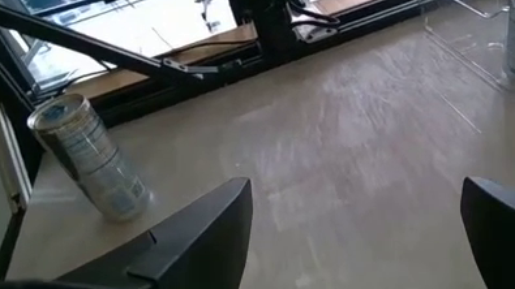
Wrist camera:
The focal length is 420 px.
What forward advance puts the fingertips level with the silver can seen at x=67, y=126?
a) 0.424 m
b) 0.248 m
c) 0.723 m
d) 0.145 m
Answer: b) 0.248 m
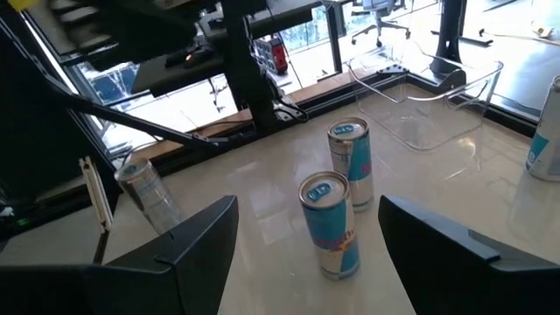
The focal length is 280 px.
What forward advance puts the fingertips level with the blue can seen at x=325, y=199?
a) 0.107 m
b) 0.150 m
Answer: b) 0.150 m
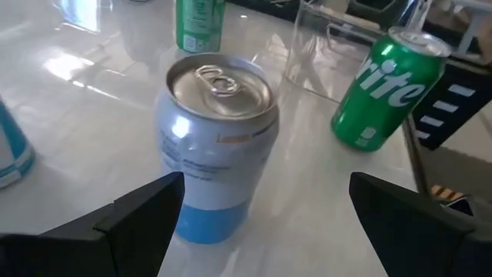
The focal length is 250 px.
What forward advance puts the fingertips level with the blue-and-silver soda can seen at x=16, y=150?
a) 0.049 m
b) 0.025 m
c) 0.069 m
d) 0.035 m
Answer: c) 0.069 m
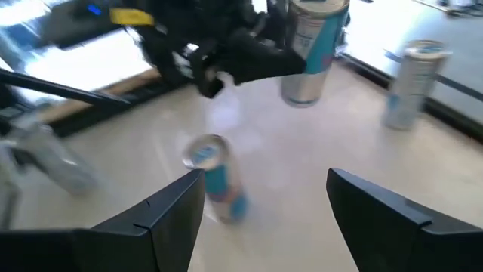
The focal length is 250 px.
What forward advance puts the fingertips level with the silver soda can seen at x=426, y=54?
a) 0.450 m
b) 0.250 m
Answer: b) 0.250 m
